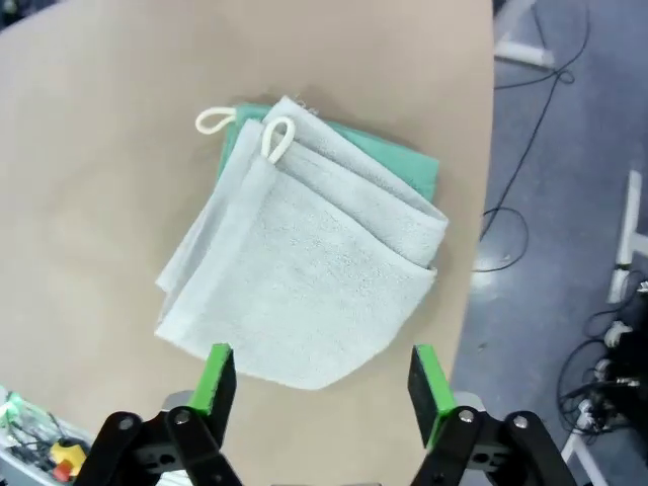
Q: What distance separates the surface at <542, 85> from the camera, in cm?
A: 101.6cm
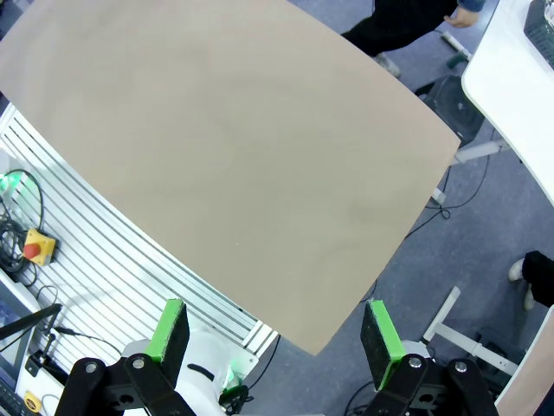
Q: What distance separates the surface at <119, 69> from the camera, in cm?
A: 57.7cm
